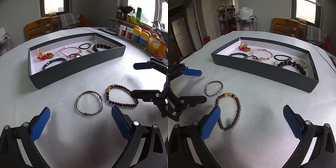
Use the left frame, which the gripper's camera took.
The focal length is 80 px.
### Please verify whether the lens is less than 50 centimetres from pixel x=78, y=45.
Yes

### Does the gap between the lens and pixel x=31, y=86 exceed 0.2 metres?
No

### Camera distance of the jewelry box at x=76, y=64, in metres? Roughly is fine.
Estimated at 0.16 metres.

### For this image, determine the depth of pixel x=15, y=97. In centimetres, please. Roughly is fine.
13 centimetres.

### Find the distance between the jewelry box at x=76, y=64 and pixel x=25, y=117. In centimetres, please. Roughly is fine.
It's about 15 centimetres.

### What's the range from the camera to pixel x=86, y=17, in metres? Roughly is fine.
1.01 metres, roughly.

